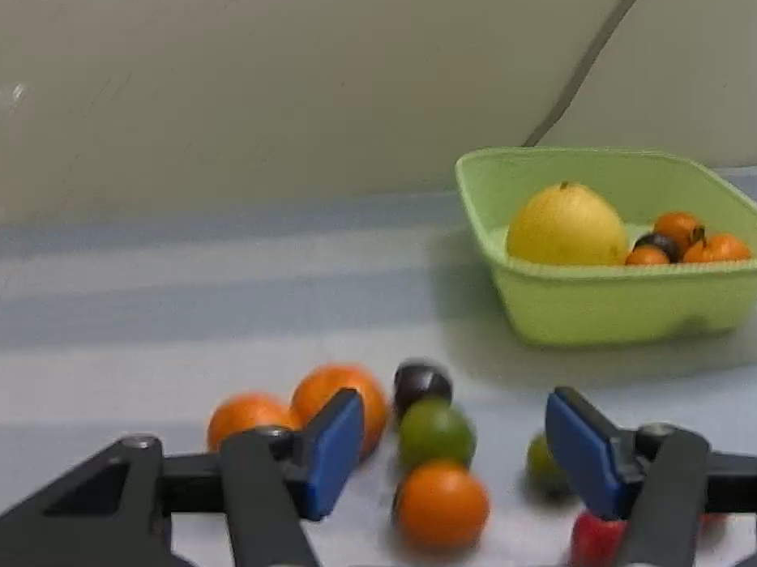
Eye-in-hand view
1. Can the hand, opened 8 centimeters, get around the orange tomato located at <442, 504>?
yes
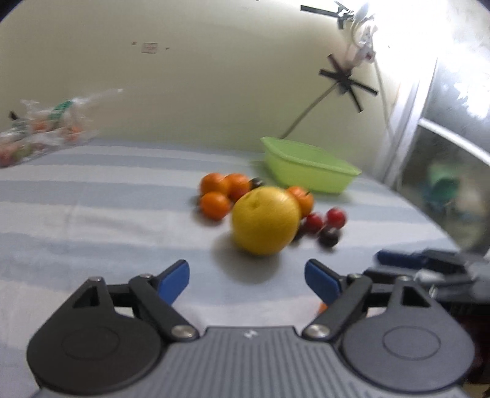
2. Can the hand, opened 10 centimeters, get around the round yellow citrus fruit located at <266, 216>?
yes
